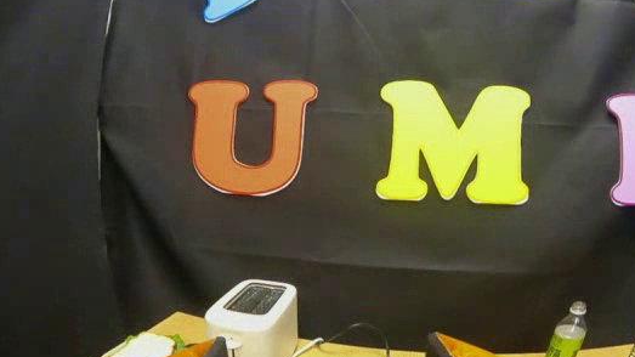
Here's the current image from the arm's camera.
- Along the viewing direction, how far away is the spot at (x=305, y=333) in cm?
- Approx. 85 cm
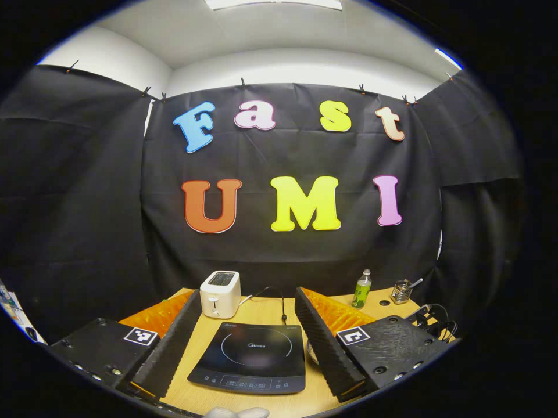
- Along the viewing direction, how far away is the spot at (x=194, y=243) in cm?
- Approx. 85 cm
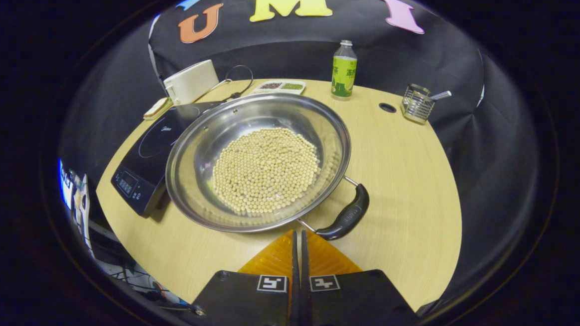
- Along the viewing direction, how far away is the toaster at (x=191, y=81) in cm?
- Approx. 44 cm
